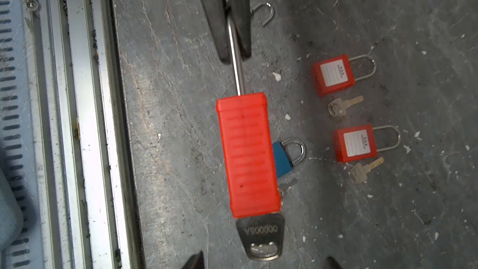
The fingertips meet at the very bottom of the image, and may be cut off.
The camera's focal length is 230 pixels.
### Which way should the end effector shift to line up with the shackle near x=236, y=64, left or right?
Left.

### how much further forward from the gripper tips to the loose key near x=342, y=106
Use mm.
223mm.

### is it lined up with the red padlock near x=250, y=155 within 20mm or not
(Y/N)
N.

### The blue padlock near x=282, y=159 sideways from the fingers: how far? Use mm.
Right: 26mm.

### How deep is the red padlock near x=250, y=155 relative to the fingertips, in the gripper's pointing direction? Use mm.
17mm.

### left or right of the gripper, the loose key near x=342, y=106?
Right.

### In the image, to point at the shackle near x=236, y=64, up or down for the end effector?
Up.

